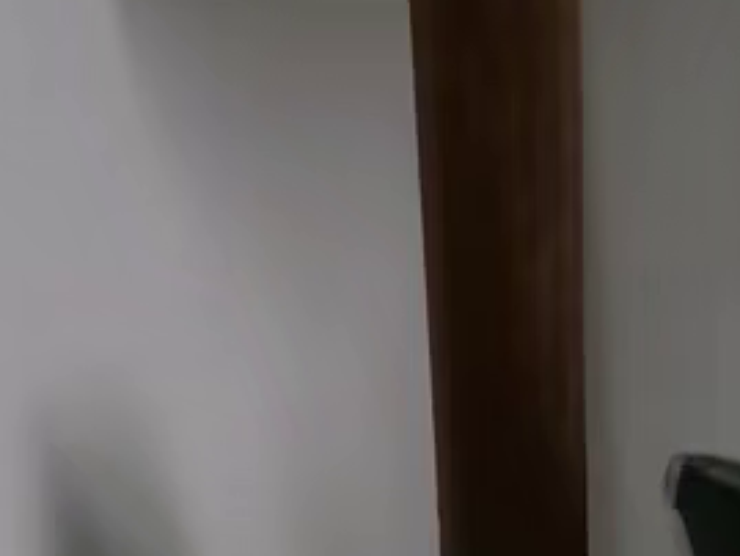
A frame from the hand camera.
Let me know the depth of the wooden pole at (493, 403). Use centimetres. Just the number.
Answer: 9.0
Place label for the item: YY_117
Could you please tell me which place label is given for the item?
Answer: YY_117
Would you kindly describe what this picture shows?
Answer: A slightly blurry view of pale grey surfaces with a dark brown, wood-like strip between them, soft shadows on the left and part of a dark object at the lower right.
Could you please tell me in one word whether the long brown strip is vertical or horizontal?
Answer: Vertical
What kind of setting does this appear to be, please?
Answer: It appears to be indoors, facing plain pale grey wall-like surfaces.
